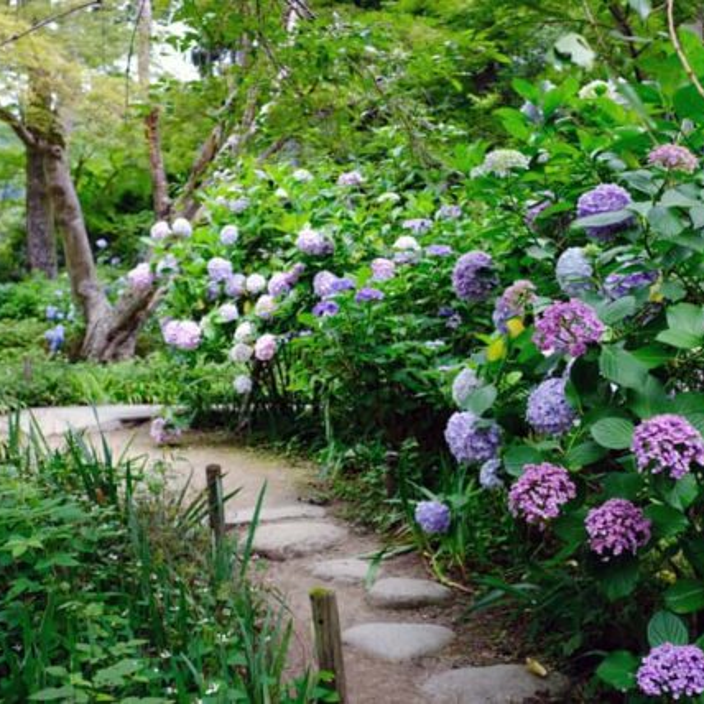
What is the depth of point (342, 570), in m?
3.157
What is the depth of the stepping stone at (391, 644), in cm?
258.2
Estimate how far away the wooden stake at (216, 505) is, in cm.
277.1
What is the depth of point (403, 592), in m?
2.924
